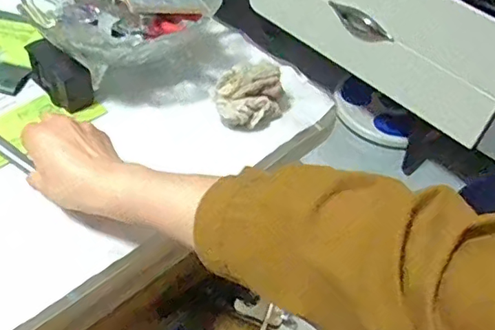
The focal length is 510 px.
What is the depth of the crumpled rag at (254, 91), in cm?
57.2
